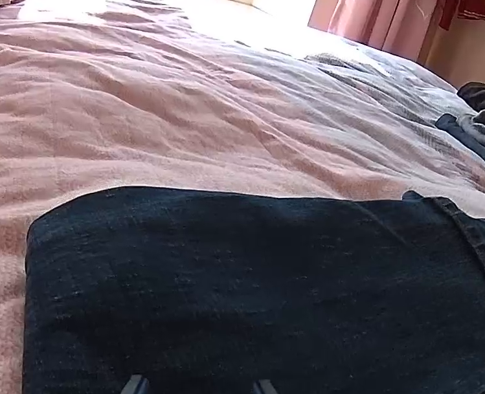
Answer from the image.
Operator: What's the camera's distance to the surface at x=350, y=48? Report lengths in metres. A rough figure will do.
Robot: Roughly 1.31 metres.
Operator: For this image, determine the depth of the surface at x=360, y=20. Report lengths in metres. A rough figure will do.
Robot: It's roughly 1.93 metres from the lens.
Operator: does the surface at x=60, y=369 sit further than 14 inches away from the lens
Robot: no
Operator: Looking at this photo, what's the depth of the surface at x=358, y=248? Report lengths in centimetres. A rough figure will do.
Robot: That's 27 centimetres.
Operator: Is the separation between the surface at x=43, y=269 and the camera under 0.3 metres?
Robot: yes
